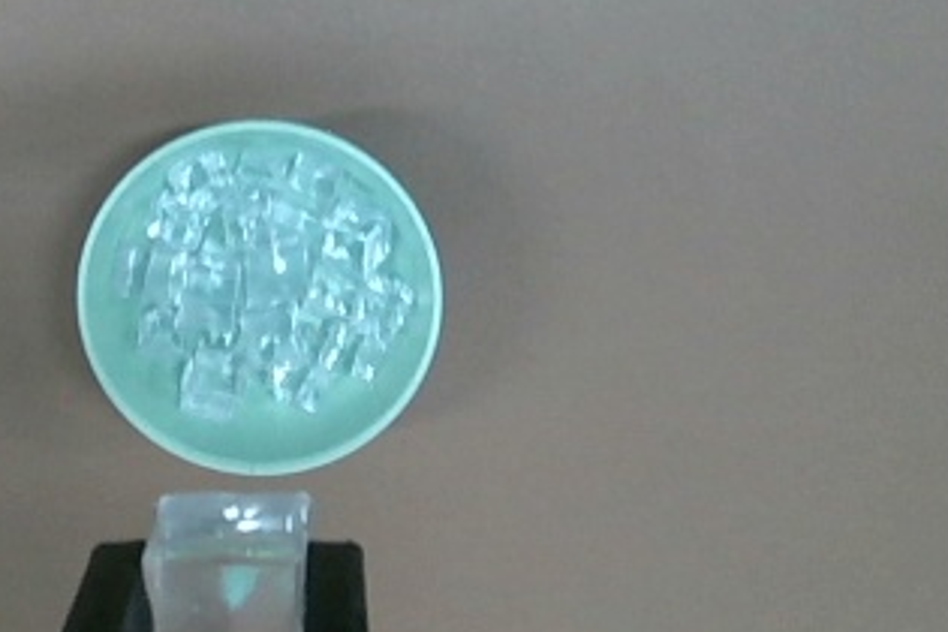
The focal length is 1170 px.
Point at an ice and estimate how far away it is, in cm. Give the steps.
Pixel: (224, 561)
Opposite edges: (151, 604), (299, 604)
Span in pixels = 299 − 151 = 148 px
True span ≈ 1.8 cm
Distance from the camera = focal length × true span / span in pixels = 1170 × 1.8 / 148 = 14.2 cm
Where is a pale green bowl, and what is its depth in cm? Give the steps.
Pixel: (266, 440)
Opposite edges: (79, 297), (440, 297)
Span in pixels = 440 − 79 = 361 px
True span ≈ 13.5 cm
Distance from the camera = focal length × true span / span in pixels = 1170 × 13.5 / 361 = 43.8 cm
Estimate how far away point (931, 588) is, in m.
0.50
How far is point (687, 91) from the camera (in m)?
0.47
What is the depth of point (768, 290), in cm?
48.0
